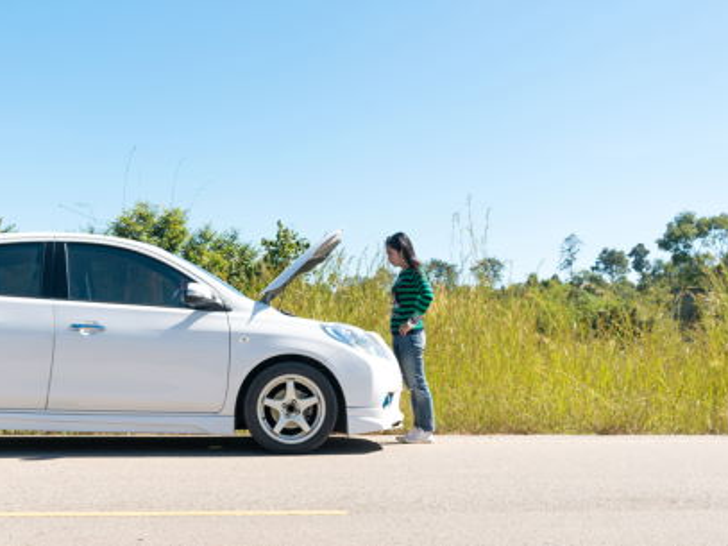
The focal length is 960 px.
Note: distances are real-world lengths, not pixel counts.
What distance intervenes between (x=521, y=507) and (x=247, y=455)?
8.45ft

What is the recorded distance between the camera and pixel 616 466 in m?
7.27

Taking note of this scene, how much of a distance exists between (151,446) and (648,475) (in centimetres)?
394

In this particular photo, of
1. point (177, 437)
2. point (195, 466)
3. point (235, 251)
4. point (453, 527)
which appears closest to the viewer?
point (453, 527)

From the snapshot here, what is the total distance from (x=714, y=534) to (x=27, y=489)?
3970 mm

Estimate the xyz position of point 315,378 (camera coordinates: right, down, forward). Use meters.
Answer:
(-0.38, 0.83, 7.49)

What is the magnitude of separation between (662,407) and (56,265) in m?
6.49

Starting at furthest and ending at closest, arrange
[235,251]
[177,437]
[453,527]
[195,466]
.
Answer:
1. [235,251]
2. [177,437]
3. [195,466]
4. [453,527]

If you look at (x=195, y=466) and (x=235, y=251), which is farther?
(x=235, y=251)

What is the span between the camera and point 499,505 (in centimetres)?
566

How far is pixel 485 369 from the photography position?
11015mm

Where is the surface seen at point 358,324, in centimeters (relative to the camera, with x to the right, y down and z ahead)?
(-7, 65, 1205)

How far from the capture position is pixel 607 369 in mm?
11100

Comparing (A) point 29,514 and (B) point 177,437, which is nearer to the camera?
(A) point 29,514

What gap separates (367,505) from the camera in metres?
5.56

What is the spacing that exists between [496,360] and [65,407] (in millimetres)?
5430

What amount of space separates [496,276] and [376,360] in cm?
559

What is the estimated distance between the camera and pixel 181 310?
290 inches

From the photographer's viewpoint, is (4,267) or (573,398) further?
(573,398)

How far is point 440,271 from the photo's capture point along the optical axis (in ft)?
43.3

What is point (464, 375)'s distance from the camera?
433 inches

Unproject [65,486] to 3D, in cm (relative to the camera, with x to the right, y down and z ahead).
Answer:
(-190, 136, 597)

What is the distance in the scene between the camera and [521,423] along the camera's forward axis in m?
9.63
